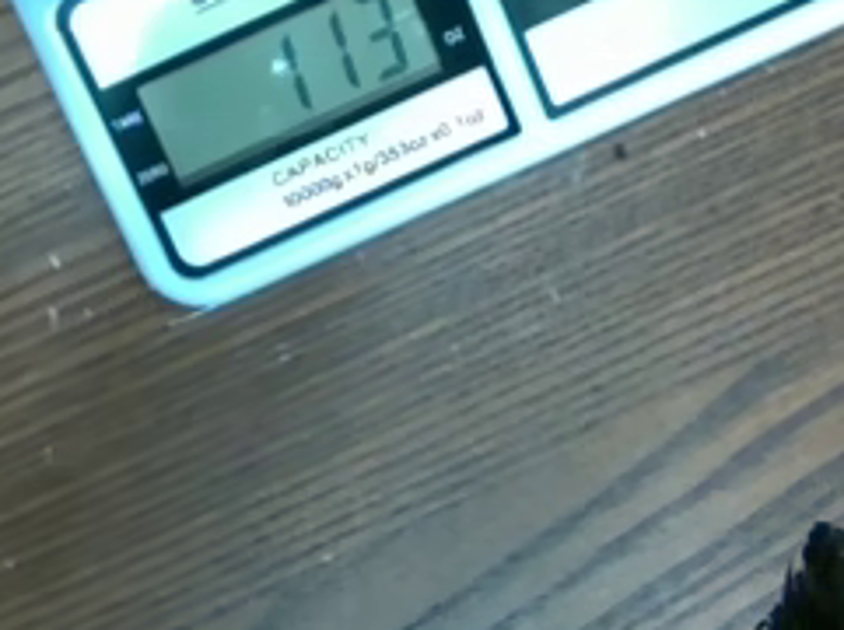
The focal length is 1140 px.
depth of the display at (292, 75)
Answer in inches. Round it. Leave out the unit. 8
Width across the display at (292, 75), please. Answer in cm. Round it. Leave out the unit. 2
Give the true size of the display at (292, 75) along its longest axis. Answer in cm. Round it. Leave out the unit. 5
